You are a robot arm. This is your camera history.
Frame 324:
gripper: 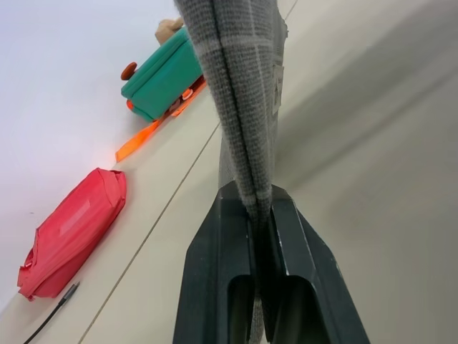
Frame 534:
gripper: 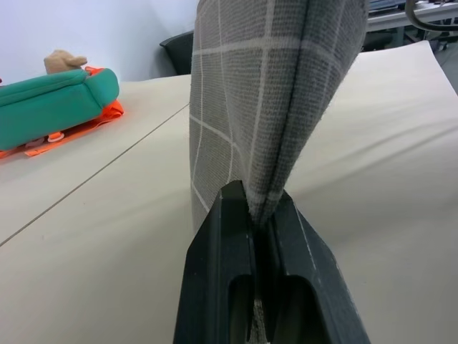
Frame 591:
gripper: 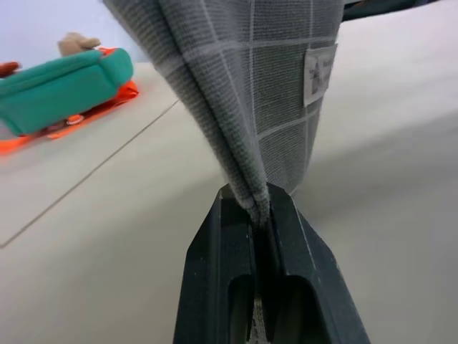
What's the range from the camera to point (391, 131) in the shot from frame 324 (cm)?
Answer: Around 15.9 centimeters.
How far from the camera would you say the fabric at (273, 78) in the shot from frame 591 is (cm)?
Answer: I'd say 10.7 centimeters.
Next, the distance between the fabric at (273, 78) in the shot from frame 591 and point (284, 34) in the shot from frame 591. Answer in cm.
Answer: Best guess: 1.6 centimeters.
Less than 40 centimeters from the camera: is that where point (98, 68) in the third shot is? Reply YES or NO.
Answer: NO
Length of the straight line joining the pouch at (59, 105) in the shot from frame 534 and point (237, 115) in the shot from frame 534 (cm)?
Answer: Close to 48.6 centimeters.
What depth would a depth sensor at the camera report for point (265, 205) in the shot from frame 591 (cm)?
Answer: Close to 6.8 centimeters.
